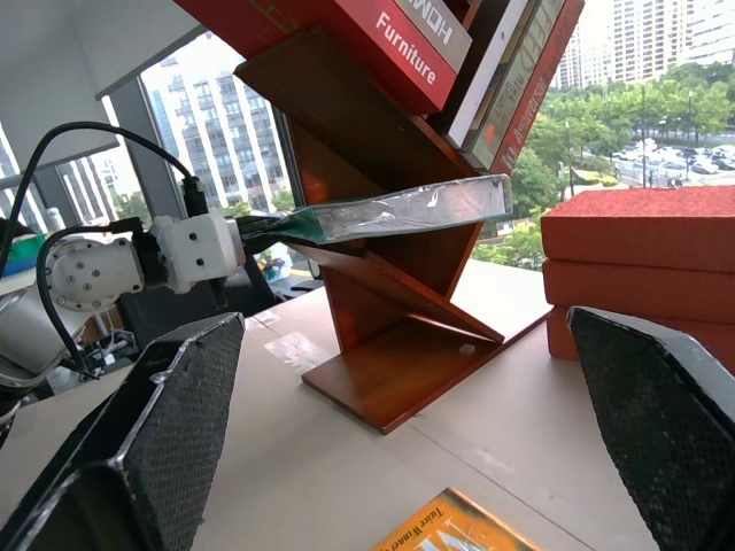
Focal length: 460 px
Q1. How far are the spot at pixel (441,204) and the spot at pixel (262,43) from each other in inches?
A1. 8

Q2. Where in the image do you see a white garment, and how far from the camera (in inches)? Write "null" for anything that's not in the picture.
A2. null

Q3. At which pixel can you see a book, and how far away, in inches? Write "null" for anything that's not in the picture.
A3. (396,55), 12 in

